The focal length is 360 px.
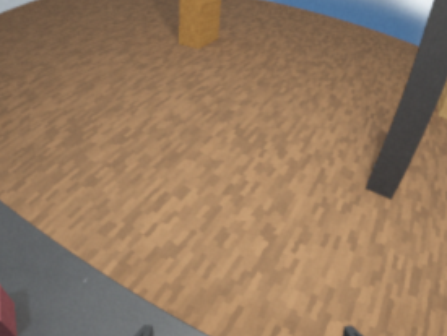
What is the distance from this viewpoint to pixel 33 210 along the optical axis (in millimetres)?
1316

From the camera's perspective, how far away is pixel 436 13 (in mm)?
1008

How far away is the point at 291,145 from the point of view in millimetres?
1776

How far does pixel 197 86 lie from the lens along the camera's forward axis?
2183mm

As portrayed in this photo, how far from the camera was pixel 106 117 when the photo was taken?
1859 mm

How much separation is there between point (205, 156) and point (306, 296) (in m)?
0.805

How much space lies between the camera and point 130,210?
136.4 cm

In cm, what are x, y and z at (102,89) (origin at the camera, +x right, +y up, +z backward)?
(-74.6, 49.2, -209.9)

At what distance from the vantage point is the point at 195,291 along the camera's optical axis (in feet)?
3.648

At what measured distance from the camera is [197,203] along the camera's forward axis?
1418 mm

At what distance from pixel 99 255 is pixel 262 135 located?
1020mm

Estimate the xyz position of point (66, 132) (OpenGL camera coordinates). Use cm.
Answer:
(-82.5, 19.6, -173.9)

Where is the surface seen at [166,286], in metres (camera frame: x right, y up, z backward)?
(-0.188, -0.390, -1.117)

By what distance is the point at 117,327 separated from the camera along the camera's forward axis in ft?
0.899
